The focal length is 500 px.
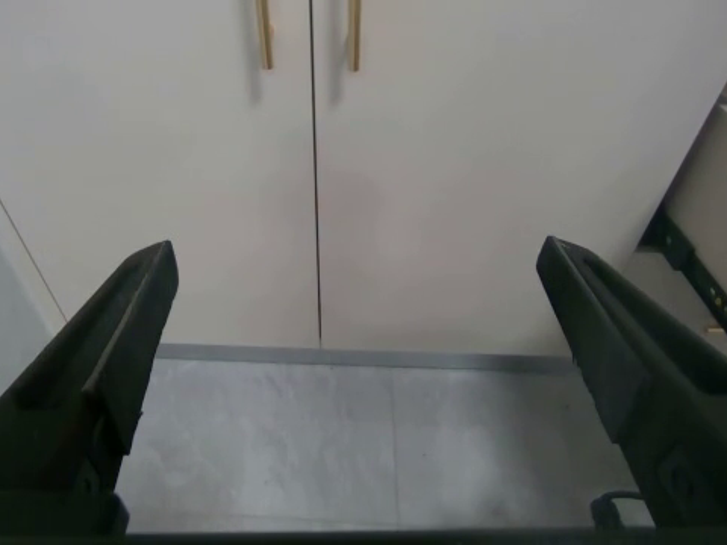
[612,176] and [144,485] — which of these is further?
[144,485]

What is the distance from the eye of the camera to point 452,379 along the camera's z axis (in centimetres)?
92.7

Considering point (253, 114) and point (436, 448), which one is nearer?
point (253, 114)

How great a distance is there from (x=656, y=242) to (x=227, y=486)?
27.88 inches

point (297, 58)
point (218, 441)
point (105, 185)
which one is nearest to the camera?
point (297, 58)

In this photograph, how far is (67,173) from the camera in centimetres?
58.0

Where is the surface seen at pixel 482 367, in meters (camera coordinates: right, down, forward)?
(0.219, 0.177, 0.937)

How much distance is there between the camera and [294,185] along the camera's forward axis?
1.976ft

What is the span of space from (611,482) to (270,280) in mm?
614

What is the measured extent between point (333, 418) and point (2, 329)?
53.9cm

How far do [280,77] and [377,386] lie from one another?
1.926ft

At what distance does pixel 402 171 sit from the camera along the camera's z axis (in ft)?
1.94

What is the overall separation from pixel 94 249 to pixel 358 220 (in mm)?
373

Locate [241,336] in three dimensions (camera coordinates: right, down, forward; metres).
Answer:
(-0.202, 0.106, 0.801)

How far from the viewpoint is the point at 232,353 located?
926 mm

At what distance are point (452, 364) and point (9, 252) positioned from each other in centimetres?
75.0

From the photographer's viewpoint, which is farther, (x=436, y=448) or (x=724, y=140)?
(x=436, y=448)

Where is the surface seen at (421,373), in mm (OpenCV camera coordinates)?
(107, 190, 937)

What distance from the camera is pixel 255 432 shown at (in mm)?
835

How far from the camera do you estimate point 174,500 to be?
73.9 centimetres

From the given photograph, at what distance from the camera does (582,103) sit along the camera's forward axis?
0.54 metres

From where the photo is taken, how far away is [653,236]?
2.181ft

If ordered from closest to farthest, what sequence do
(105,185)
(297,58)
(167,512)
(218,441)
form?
(297,58)
(105,185)
(167,512)
(218,441)
